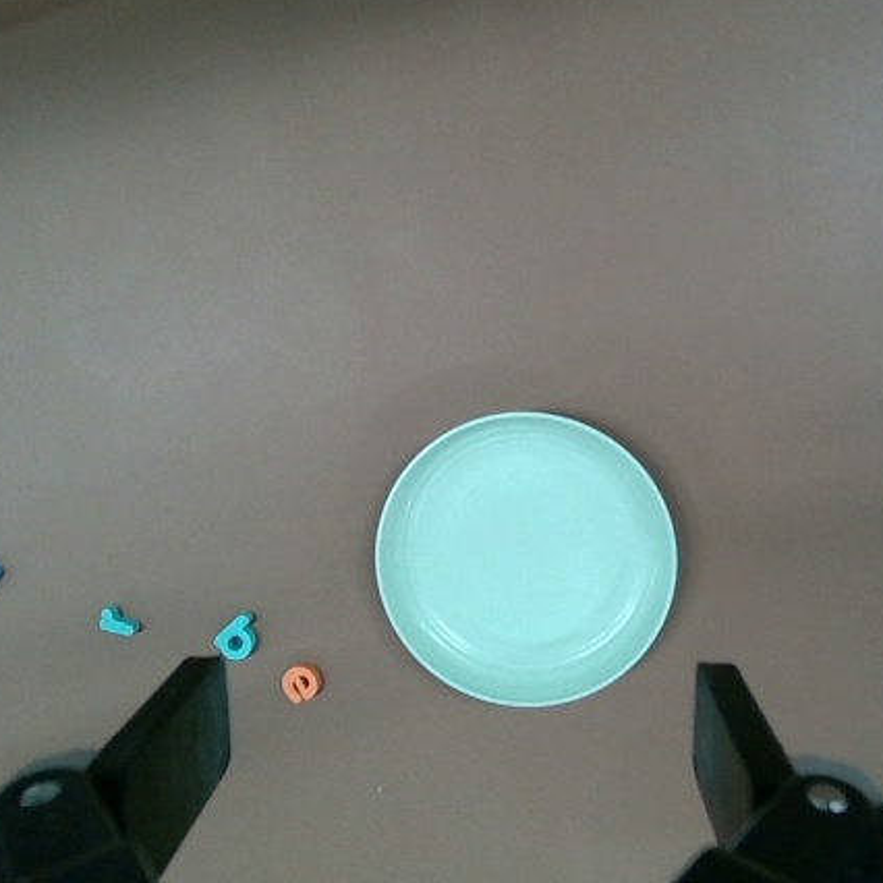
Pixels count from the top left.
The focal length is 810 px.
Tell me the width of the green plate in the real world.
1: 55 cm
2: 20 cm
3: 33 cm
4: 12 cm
2
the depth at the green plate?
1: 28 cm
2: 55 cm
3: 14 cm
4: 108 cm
2
